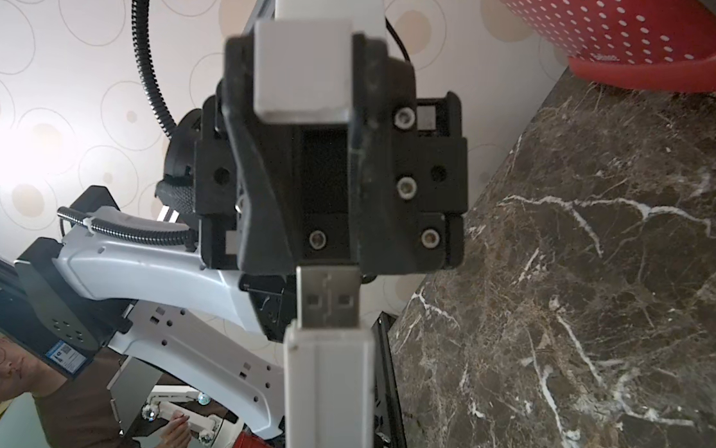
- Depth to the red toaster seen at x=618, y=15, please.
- 35.2 centimeters
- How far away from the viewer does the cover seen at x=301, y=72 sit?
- 7.9 centimeters
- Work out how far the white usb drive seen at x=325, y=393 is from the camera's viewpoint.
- 8.7 centimeters
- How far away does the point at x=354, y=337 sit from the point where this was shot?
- 8.6 centimeters
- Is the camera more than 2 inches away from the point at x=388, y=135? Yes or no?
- yes
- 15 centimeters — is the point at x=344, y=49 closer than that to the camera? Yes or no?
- yes
